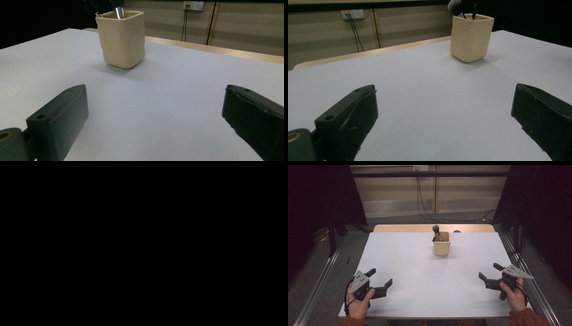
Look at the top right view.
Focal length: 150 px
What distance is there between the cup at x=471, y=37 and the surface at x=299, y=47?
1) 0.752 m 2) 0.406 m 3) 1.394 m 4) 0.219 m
3) 1.394 m
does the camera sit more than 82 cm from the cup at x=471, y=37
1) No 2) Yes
1) No
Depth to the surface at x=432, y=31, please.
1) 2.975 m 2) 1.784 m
2) 1.784 m
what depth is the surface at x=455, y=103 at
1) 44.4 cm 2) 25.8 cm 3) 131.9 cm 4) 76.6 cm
2) 25.8 cm
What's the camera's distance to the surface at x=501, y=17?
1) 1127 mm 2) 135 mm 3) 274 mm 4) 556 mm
1) 1127 mm
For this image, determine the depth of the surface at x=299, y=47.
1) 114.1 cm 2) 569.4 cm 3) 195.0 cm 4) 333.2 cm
1) 114.1 cm
